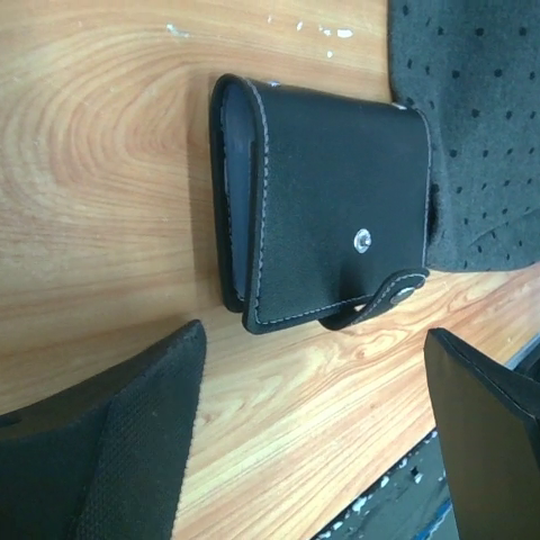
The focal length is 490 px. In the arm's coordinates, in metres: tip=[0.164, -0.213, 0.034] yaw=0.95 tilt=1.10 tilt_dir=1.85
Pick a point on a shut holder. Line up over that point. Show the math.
Shut holder: pixel (333, 218)
Spot straight below the gripper: (289, 329)
Gap right in the image ≈ 0.019 m
Gap up in the image ≈ 0.036 m
Image right, in the arm's axes = (cos(yaw), sin(yaw)) = (cos(0.95), sin(0.95)) = (0.582, 0.813)
Image up, in the arm's axes = (-sin(yaw), cos(yaw)) = (-0.813, 0.582)
Move = gap right × image right + gap up × image up = 0.019 × (0.582, 0.813) + 0.036 × (-0.813, 0.582) = (-0.018, 0.036) m
Target = tip + move = (0.164, -0.213) + (-0.018, 0.036) = (0.146, -0.177) m
Length of the move = √((-0.018)² + 0.036²) = 0.040 m
Lined up already (within 0.02 m)? 0.040 ≥ 0.02, so no
